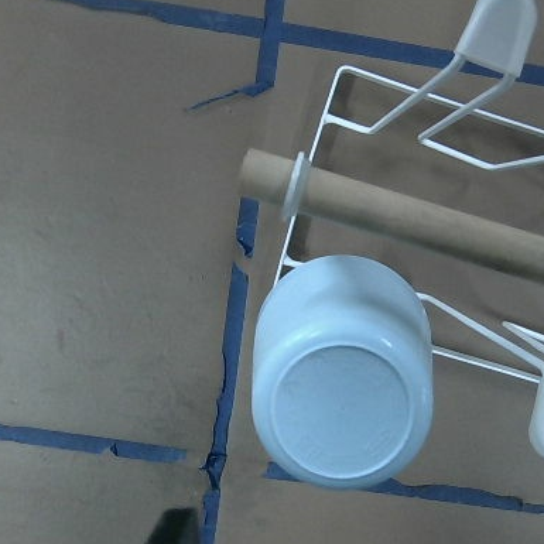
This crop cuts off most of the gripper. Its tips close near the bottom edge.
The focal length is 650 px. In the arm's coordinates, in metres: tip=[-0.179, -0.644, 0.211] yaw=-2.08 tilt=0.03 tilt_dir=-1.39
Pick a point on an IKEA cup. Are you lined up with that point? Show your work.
IKEA cup: at (342, 390)
Spot straight below the gripper: (383, 461)
Offset right in the picture ~ -0.012 m
Offset up in the picture ~ 0.023 m
Picture right, in the arm's axes = (cos(yaw), sin(yaw)) = (cos(-2.08), sin(-2.08)) = (-0.487, -0.873)
Picture up, in the arm's axes = (-sin(yaw), cos(yaw)) = (0.873, -0.487)
Move = offset right * picture right + offset up * picture up = -0.012 * (-0.487, -0.873) + 0.023 * (0.873, -0.487) = (0.026, -0.001) m
New position = tip + move = (-0.179, -0.644) + (0.026, -0.001) = (-0.153, -0.645) m
Length of the move = sqrt(0.026**2 + (-0.001)**2) = 0.026 m
Lined up (within 0.02 m)? 0.026 >= 0.02, so no
